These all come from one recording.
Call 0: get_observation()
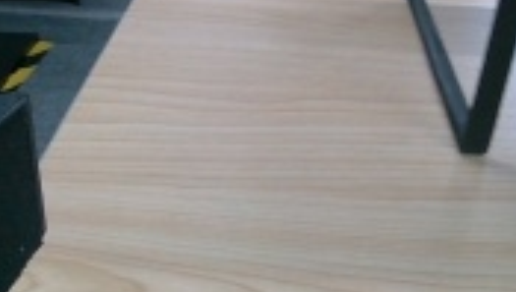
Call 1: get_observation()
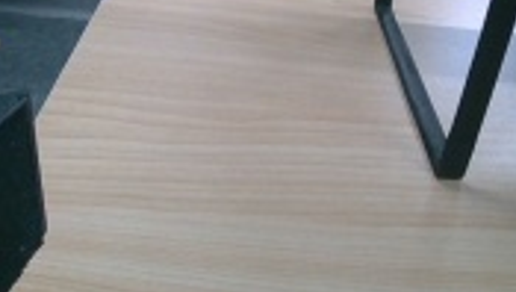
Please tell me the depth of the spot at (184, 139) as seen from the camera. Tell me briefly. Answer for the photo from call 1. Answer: Estimated at 340 mm.
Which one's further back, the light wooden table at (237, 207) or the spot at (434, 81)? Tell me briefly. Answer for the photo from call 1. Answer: I'd go with the spot at (434, 81).
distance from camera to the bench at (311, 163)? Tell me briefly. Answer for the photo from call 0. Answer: 323 mm from the camera.
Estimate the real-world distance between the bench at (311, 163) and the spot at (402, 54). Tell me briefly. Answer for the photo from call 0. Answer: I get 141 mm.
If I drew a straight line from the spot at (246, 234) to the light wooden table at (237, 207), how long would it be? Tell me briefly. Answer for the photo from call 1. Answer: roughly 18 mm
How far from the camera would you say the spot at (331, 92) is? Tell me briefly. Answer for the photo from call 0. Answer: The camera is 380 mm from the spot at (331, 92).
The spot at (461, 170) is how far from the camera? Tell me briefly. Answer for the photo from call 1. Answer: I'd say 328 mm.
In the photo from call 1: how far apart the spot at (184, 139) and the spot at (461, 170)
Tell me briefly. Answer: It comes to 144 mm.
